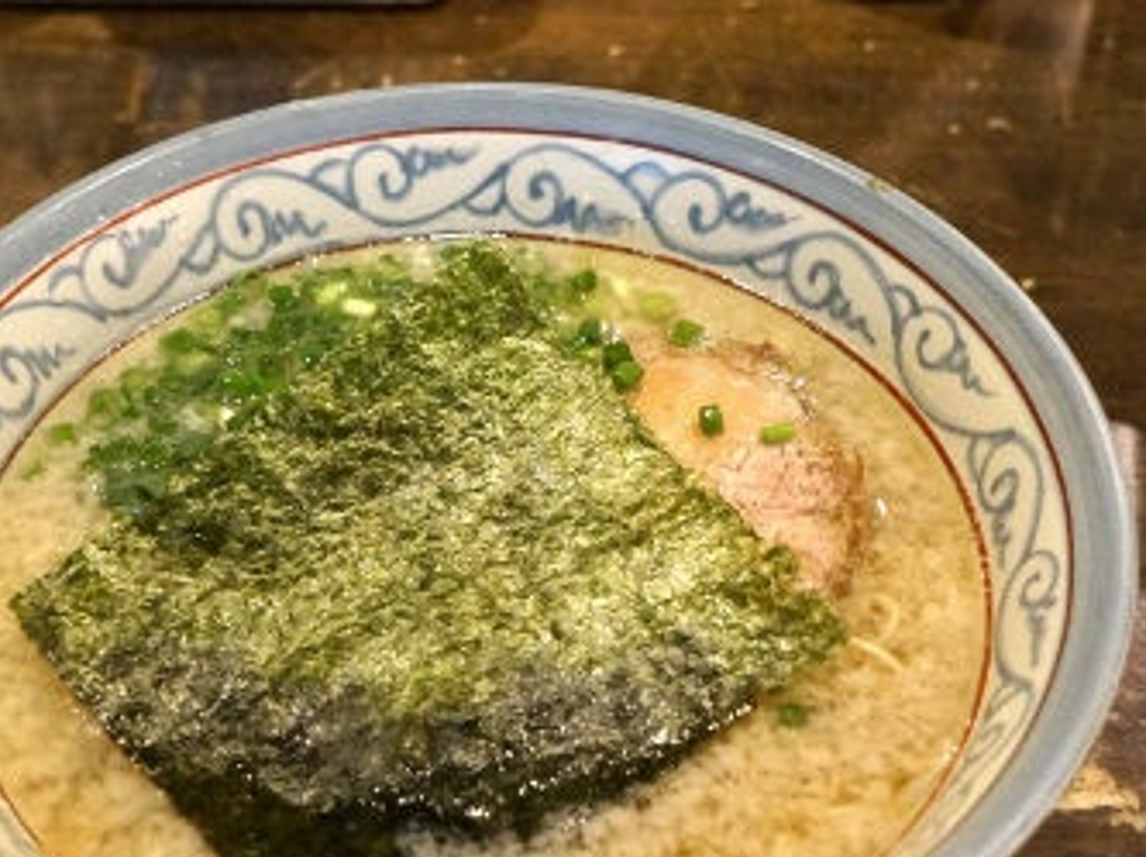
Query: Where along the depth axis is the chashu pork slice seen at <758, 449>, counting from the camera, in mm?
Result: 407
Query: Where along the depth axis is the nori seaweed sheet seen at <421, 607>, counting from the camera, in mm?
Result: 372
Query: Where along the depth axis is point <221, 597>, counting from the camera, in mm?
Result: 377
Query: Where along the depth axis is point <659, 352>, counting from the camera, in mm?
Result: 428
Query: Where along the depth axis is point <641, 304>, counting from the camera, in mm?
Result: 437
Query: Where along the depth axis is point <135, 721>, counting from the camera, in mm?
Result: 370
